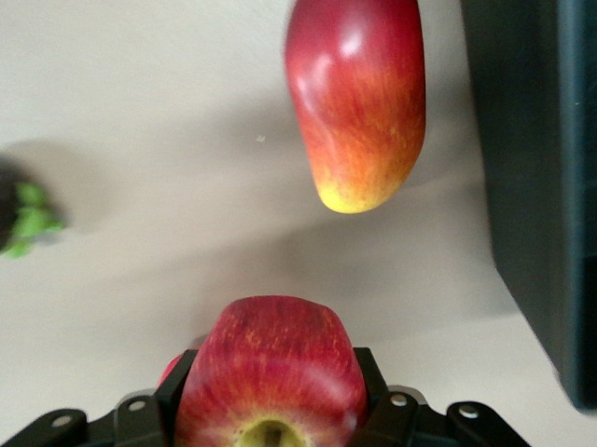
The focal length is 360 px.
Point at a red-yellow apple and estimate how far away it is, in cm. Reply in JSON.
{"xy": [270, 372], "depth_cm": 11.3}
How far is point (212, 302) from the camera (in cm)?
27.3
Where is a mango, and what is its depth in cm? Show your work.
Pixel: (360, 103)
Edge pixels: (294, 107), (424, 107)
Size in pixels = 424 - 294 = 130 px
Physical size ≈ 5.9 cm
Depth = focal length × physical size / size in pixels = 360 × 5.9 / 130 = 16.3 cm
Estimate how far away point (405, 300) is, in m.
0.265
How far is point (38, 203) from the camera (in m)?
0.228
